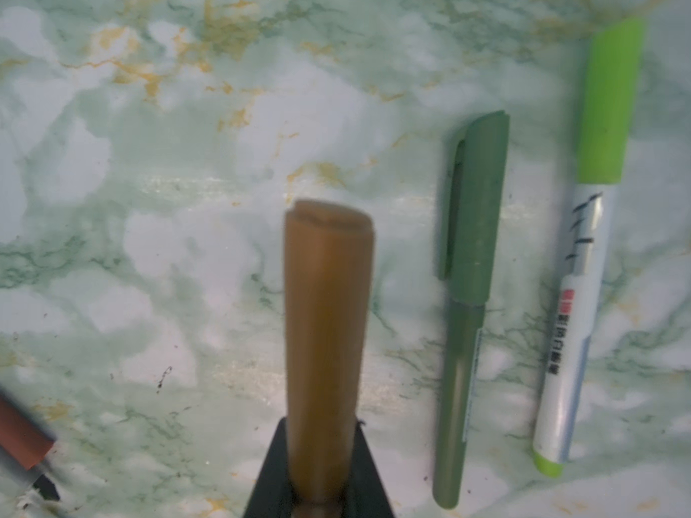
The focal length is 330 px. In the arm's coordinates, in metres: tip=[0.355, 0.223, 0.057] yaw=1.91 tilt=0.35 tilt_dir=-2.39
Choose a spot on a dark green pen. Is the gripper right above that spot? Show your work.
Dark green pen: at (472, 289)
Spot straight below the gripper: (308, 434)
Offset right in the image ~ 0.051 m
Offset up in the image ~ 0.033 m
Image right, in the arm's axes = (cos(yaw), sin(yaw)) = (cos(1.91), sin(1.91)) = (-0.333, 0.943)
Image up, in the arm's axes = (-sin(yaw), cos(yaw)) = (-0.943, -0.333)
Move = offset right * image right + offset up * image up = 0.051 * (-0.333, 0.943) + 0.033 * (-0.943, -0.333) = (-0.048, 0.037) m
New position = tip + move = (0.355, 0.223) + (-0.048, 0.037) = (0.307, 0.260) m
Distance to move = sqrt((-0.048)**2 + 0.037**2) = 0.061 m
Lined up (within 0.02 m)? 0.061 >= 0.02, so no
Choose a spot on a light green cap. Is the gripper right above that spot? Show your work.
Light green cap: at (610, 106)
Spot straight below the gripper: (308, 434)
Offset right in the image ~ 0.085 m
Offset up in the image ~ 0.087 m
Image right, in the arm's axes = (cos(yaw), sin(yaw)) = (cos(1.91), sin(1.91)) = (-0.333, 0.943)
Image up, in the arm's axes = (-sin(yaw), cos(yaw)) = (-0.943, -0.333)
Move = offset right * image right + offset up * image up = 0.085 * (-0.333, 0.943) + 0.087 * (-0.943, -0.333) = (-0.110, 0.051) m
New position = tip + move = (0.355, 0.223) + (-0.110, 0.051) = (0.245, 0.274) m
Distance to move = sqrt((-0.110)**2 + 0.051**2) = 0.121 m
Lined up (within 0.02 m)? 0.121 >= 0.02, so no
